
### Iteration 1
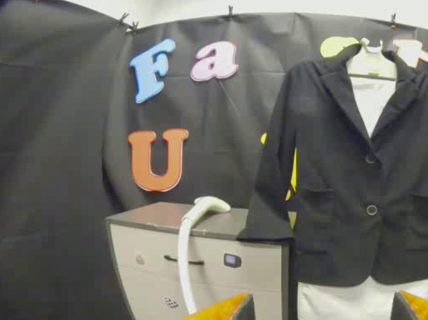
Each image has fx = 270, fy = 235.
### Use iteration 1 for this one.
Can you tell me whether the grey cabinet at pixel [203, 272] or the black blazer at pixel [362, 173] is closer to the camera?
the black blazer


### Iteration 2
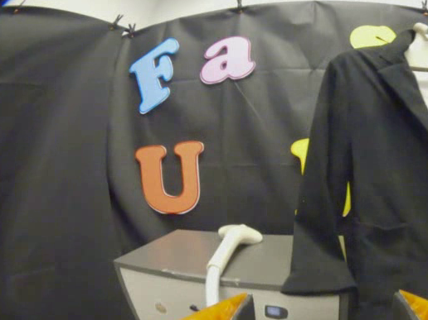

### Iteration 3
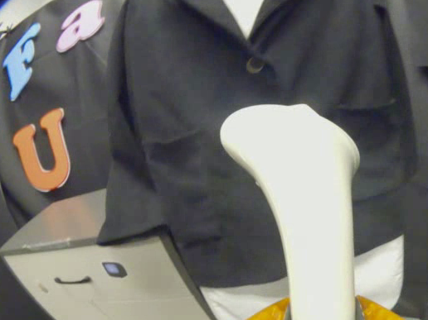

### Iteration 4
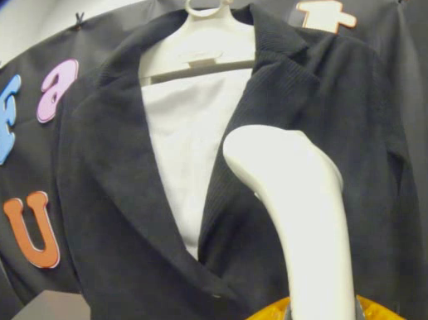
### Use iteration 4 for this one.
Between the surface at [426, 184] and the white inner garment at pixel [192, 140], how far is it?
30.0in

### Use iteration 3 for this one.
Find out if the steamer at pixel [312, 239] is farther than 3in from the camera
yes

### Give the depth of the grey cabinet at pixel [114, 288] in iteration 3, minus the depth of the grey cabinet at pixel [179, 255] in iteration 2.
-6.7in

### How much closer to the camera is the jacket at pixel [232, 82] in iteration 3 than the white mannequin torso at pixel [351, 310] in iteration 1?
5.0in

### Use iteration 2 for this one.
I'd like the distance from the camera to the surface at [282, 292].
15.5in

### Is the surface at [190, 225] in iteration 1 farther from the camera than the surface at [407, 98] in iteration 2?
yes

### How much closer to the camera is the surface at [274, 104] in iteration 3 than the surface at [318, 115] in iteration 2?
5.7in

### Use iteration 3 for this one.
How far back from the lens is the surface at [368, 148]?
12.6in

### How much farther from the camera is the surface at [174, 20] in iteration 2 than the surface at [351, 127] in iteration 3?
29.2in

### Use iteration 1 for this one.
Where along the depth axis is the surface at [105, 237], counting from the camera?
47.2in

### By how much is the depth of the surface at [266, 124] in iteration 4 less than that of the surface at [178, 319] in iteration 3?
8.5in

